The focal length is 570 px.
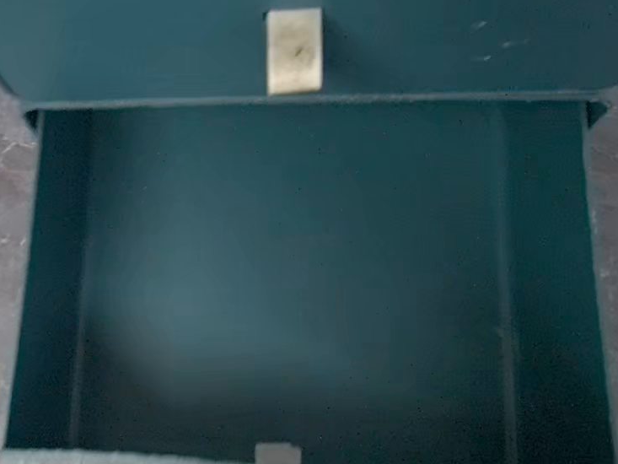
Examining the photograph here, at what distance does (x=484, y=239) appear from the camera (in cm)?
26.9

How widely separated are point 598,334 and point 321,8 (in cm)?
12.2

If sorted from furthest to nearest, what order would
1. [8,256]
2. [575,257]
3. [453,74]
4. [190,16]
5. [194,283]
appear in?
1. [8,256]
2. [194,283]
3. [575,257]
4. [453,74]
5. [190,16]

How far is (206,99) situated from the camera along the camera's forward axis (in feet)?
0.590

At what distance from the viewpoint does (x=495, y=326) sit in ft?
0.850

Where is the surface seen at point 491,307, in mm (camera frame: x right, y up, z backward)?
(71, -31, -261)

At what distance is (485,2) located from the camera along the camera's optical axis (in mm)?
155

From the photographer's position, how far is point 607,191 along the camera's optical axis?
35.7 cm

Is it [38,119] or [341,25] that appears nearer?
[341,25]

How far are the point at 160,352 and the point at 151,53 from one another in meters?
0.126

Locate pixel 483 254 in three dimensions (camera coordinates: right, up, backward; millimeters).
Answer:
(68, -10, -267)

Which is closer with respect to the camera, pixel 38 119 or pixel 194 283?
pixel 38 119

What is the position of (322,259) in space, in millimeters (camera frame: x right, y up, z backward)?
(4, -12, -260)

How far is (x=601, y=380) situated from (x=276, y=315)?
114 mm

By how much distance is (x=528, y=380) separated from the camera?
238mm

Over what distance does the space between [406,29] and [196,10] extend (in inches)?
2.07

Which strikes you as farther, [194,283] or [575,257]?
[194,283]

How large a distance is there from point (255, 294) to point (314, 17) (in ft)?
0.424

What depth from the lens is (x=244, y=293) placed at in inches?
9.87

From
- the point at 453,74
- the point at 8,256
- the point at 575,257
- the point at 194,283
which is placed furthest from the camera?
the point at 8,256

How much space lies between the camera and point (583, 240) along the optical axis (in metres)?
0.208

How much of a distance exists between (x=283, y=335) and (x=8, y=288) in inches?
7.02

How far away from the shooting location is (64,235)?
0.678ft
